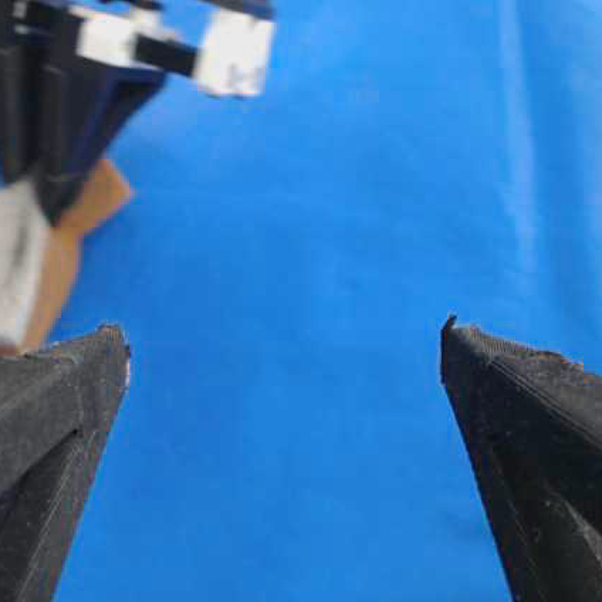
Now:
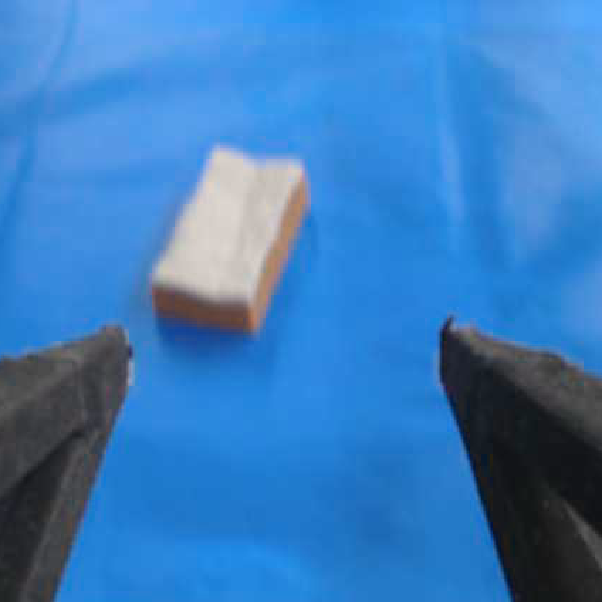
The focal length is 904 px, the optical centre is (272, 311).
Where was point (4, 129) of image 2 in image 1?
out of view
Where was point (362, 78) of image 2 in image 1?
[409, 22]
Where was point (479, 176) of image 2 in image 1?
[564, 171]
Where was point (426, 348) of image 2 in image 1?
hidden
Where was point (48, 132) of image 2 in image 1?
out of view
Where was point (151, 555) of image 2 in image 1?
out of view
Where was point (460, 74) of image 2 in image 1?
[539, 18]
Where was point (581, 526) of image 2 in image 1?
on the gripper
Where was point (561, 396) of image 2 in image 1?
on the gripper
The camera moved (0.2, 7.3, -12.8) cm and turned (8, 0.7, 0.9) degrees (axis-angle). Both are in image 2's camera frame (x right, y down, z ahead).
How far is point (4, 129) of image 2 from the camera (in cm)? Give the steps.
Same point in image 1: out of view, so can't triangulate
Estimated depth ≈ 56.6 cm
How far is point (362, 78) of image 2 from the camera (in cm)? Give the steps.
Same point in image 1: (409, 22)
Lens distortion: small
With the camera's turn undone = (409, 22) rotated by (-8, -0.7, -0.9) degrees = (390, 154)
Parallax in y = 154 − 78 = 76 px
Pixels from centre = 154 − 311 = -157 px
Depth = (focal length × move down − pixels from centre × move ahead) ÷ parallax = (904 × 7.3 − (-157) × (-12.8)) ÷ 76 = (6599.2 − 2009.6) ÷ 76 = 4589.6 ÷ 76 = 60.4 cm
